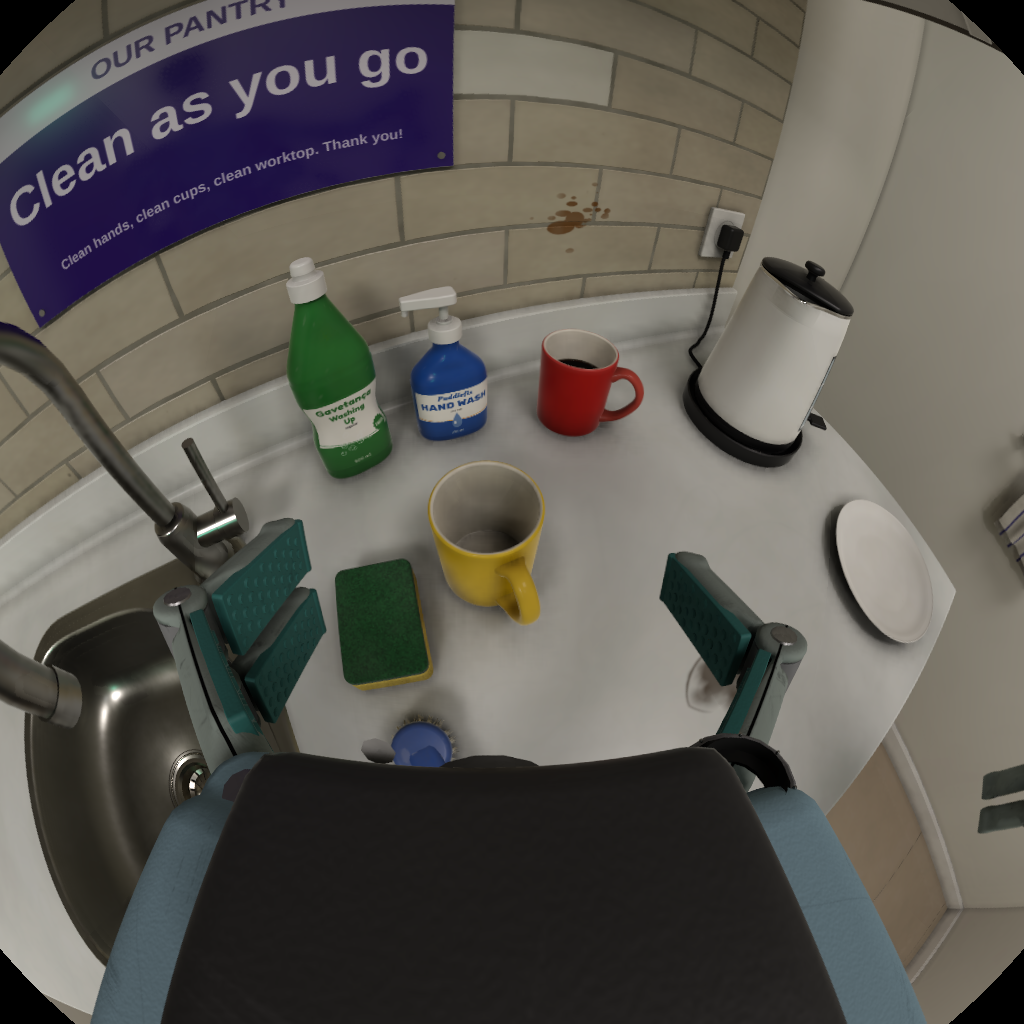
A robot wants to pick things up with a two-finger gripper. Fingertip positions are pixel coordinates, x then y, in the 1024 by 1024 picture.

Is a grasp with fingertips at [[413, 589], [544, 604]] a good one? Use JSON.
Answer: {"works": false, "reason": "slips"}

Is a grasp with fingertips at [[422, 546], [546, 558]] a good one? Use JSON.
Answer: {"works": true}

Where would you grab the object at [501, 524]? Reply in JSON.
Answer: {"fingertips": [[423, 542], [548, 550]]}

